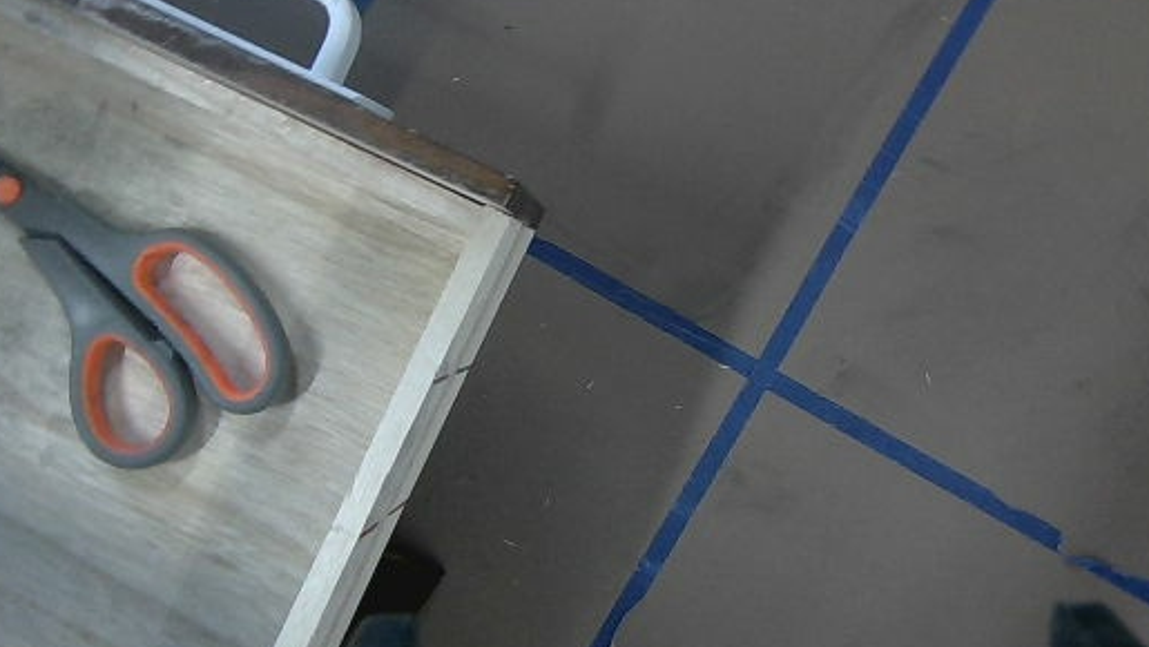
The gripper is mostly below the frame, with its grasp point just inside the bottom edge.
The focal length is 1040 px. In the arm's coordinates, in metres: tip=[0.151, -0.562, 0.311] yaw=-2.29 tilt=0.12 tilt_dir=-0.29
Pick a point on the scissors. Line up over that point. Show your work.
Scissors: at (103, 273)
Going straight down, the gripper lands at: (718, 382)
Offset right in the image ≈ -0.212 m
Offset up in the image ≈ 0.057 m
Image right, in the arm's axes = (cos(yaw), sin(yaw)) = (cos(-2.29), sin(-2.29)) = (-0.659, -0.752)
Image up, in the arm's axes = (-sin(yaw), cos(yaw)) = (0.752, -0.659)
Move = offset right × image right + offset up × image up = -0.212 × (-0.659, -0.752) + 0.057 × (0.752, -0.659) = (0.183, 0.122) m
Goal = tip + move = (0.151, -0.562) + (0.183, 0.122) = (0.334, -0.440) m
Distance to move = √(0.183² + 0.122²) = 0.220 m
Lined up already (within 0.02 m)? 0.220 ≥ 0.02, so no
